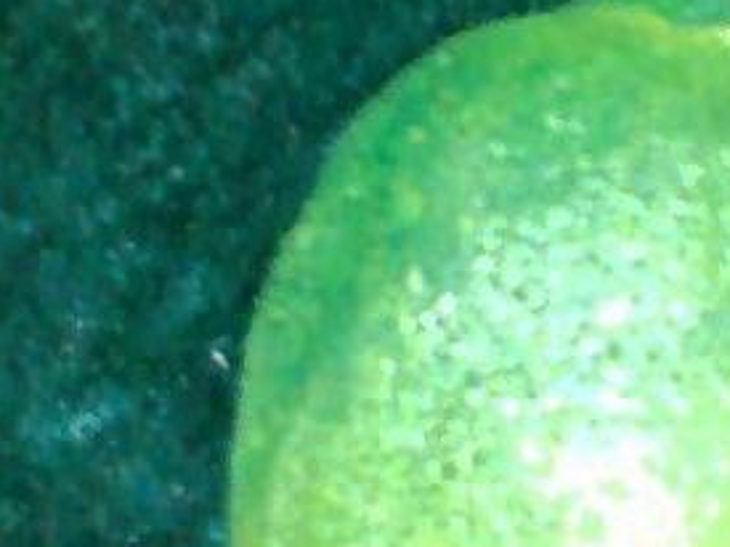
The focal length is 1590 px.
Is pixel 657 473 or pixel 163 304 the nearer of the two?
pixel 657 473

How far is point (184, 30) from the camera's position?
14.2 cm

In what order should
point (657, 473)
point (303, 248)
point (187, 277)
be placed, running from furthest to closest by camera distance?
point (187, 277) → point (303, 248) → point (657, 473)

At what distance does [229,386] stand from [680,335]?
70mm

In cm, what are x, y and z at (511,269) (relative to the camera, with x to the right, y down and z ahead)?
(0.7, 0.0, 8.2)

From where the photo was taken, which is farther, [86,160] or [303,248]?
[86,160]

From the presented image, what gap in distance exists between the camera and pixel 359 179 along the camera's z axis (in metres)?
0.095

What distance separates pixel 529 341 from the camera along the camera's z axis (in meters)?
0.080

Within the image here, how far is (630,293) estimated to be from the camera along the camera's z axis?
0.260 ft

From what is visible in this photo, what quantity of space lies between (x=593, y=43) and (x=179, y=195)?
0.059m

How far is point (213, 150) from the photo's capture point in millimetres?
142

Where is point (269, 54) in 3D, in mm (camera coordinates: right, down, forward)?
(-8, -19, 141)

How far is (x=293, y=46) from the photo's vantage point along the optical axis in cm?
14.1

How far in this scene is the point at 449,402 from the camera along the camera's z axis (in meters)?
0.081

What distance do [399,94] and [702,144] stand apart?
0.88 inches

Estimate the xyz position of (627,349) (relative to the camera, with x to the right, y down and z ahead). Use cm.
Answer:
(1.3, 0.4, 7.8)

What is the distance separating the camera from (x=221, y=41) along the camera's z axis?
14.1 cm

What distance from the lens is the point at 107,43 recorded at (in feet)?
0.470

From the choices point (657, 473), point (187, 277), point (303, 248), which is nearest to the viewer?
point (657, 473)

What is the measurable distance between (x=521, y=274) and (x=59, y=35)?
0.074 m

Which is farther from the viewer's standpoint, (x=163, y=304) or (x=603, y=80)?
(x=163, y=304)
